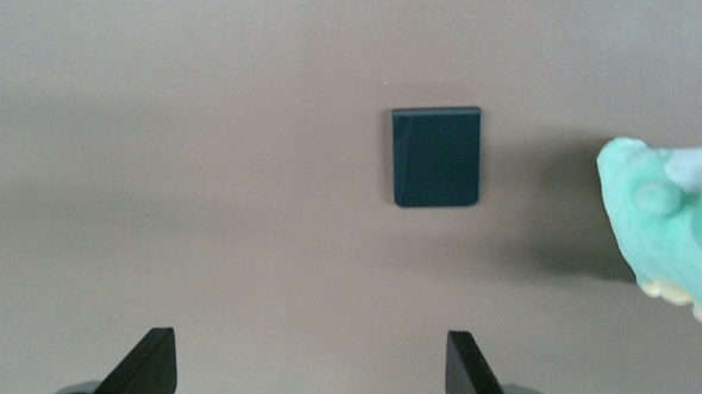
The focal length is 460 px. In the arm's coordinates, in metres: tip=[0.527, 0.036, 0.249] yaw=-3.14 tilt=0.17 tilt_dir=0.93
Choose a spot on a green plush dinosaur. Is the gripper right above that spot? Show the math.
Green plush dinosaur: pixel (660, 193)
Spot straight below the gripper: (360, 170)
Gap right in the image ≈ 0.202 m
Gap up in the image ≈ 0.010 m, ignoring height (the point only appears below the landing spot because of the viewpoint)
Image right, in the arm's axes = (cos(yaw), sin(yaw)) = (cos(-3.14), sin(-3.14)) = (-1.000, -0.002)
Image up, in the arm's axes = (-sin(yaw), cos(yaw)) = (0.002, -1.000)
Move = gap right × image right + gap up × image up = 0.202 × (-1.000, -0.002) + 0.010 × (0.002, -1.000) = (-0.202, -0.010) m
Goal = tip + move = (0.527, 0.036) + (-0.202, -0.010) = (0.325, 0.026) m
Length of the move = √((-0.202)² + (-0.010)²) = 0.202 m
Lined up (within 0.02 m)? 0.202 ≥ 0.02, so no
